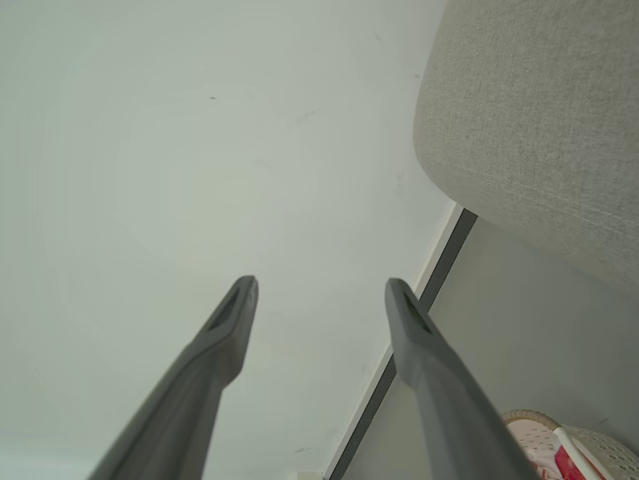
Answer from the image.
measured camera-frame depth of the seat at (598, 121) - 0.166 meters
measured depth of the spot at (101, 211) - 0.627 meters
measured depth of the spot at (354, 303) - 0.784 meters
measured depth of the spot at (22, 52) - 0.517 meters
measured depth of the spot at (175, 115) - 0.586 meters
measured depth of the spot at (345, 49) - 0.584 meters
